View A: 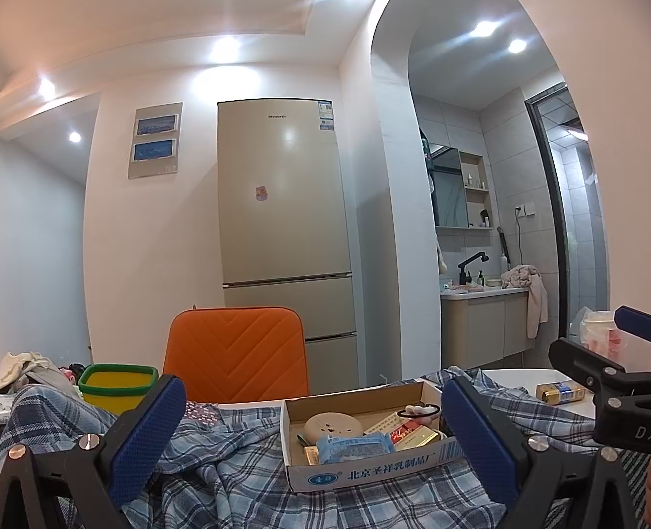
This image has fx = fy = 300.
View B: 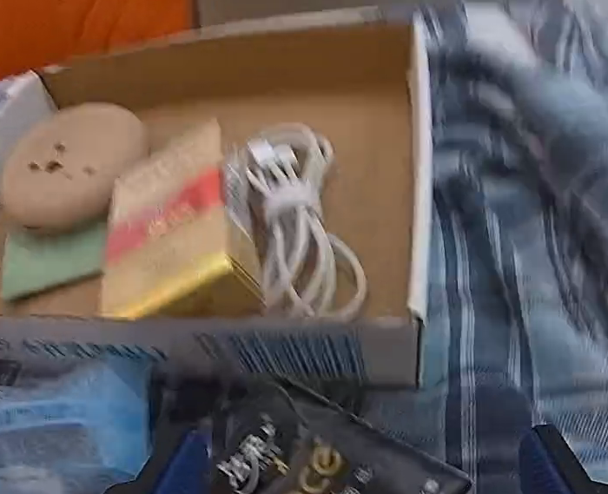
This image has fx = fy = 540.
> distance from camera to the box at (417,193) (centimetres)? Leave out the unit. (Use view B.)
16
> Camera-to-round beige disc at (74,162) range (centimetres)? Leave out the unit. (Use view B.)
24
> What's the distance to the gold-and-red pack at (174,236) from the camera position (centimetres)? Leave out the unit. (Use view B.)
18
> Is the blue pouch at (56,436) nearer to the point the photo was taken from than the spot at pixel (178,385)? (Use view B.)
Yes.
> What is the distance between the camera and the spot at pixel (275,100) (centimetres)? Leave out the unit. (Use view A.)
121
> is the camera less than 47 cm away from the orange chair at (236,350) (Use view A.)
No.
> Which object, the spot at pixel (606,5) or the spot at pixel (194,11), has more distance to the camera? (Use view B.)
spot at pixel (606,5)
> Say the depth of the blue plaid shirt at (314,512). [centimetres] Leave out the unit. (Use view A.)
22
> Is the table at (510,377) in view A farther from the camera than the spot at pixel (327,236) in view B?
Yes.
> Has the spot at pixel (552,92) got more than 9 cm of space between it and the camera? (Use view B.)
Yes.
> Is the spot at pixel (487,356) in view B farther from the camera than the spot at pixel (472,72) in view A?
No.
